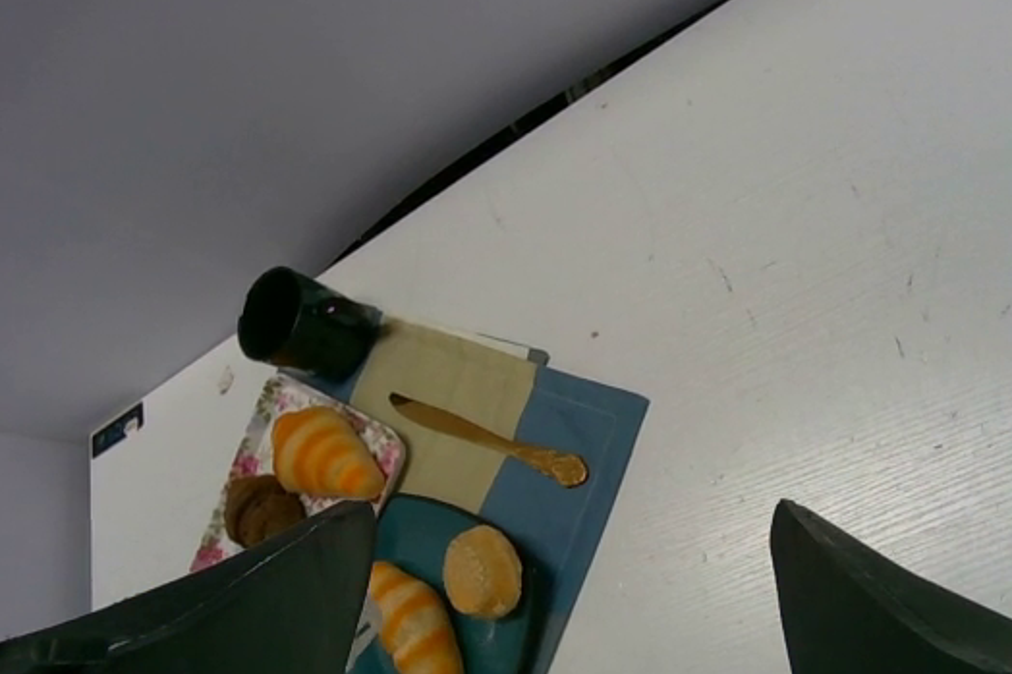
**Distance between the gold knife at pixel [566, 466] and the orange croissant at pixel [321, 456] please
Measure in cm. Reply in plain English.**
Roughly 23.4 centimeters.

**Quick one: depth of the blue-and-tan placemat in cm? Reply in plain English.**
About 61.8 centimeters from the camera.

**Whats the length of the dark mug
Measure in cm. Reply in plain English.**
Somewhere around 11.8 centimeters.

